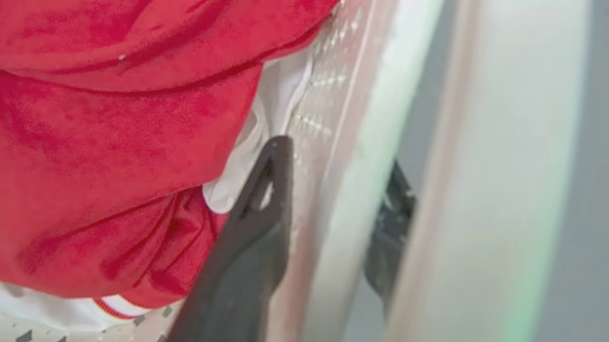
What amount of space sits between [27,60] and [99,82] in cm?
2.6

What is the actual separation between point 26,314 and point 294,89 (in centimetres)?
14.8

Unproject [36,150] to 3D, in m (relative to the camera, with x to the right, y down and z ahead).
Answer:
(-0.102, -0.008, 0.187)

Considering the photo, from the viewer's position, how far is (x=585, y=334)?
42.0cm

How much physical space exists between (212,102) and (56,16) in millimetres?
67

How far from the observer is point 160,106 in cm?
19.8

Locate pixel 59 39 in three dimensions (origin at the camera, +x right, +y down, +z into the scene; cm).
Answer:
(-9.3, -5.0, 18.1)

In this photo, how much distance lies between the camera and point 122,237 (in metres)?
0.197

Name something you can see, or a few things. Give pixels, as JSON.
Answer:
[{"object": "white handle", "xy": [513, 117]}]

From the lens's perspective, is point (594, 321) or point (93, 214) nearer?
point (93, 214)

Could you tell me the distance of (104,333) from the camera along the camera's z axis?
22.0 centimetres

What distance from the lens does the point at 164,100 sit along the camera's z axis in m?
0.198

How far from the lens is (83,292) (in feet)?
0.646

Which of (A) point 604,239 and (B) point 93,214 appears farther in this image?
(A) point 604,239

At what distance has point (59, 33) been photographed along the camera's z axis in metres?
0.181

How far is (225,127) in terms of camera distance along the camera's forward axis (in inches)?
7.90
